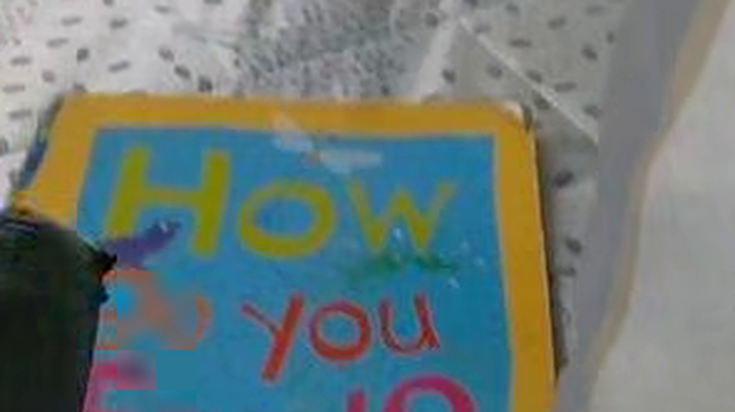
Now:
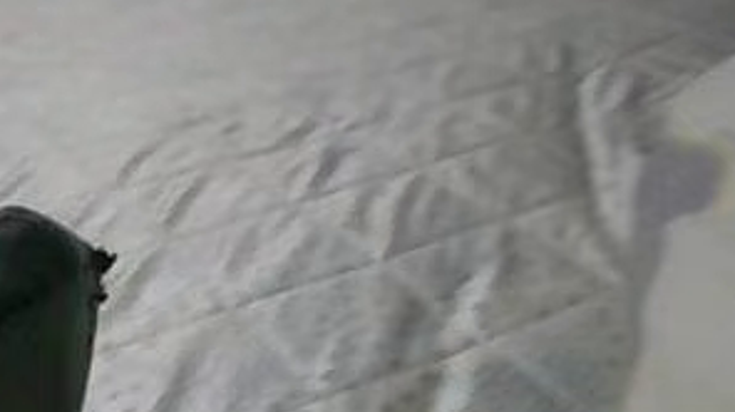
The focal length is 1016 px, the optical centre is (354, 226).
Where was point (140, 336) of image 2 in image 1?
out of view
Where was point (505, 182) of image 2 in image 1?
out of view
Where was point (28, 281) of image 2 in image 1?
on the gripper
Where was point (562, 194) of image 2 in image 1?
out of view
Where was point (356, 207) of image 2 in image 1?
out of view
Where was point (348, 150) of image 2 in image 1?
out of view
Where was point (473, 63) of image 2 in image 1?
out of view
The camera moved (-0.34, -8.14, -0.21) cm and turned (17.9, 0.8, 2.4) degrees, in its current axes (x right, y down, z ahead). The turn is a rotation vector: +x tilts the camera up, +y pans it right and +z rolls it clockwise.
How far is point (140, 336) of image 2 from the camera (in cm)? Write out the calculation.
Match in image 1: out of view, so can't triangulate
Depth ≈ 54.4 cm
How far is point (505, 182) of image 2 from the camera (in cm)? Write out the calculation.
Match in image 1: out of view, so can't triangulate
Depth ≈ 68.4 cm
